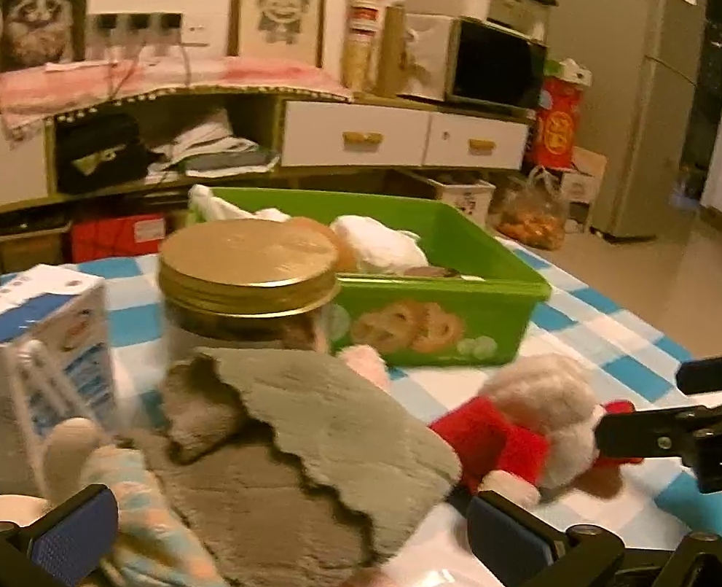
Which of these is closer to the viewer: the grey-hooded pink plush toy at <298, 460> or the spot at pixel <64, 181>?
grey-hooded pink plush toy at <298, 460>
Give the depth of the spot at pixel <700, 155> relative to the camera. (Unit: cm) Roughly is fine.
326
If I'm looking through this camera, how far away is the spot at pixel <165, 474> (cm)? Roughly is fine.
18
Estimate how far the spot at pixel <700, 155> lies from the grey-hooded pink plush toy at <298, 460> in the physical scene. (Unit: cm) Roughly is fine.
410
Where along the depth axis is the spot at pixel <371, 235>, counting from the camera (cm)? Roughly is fine.
45
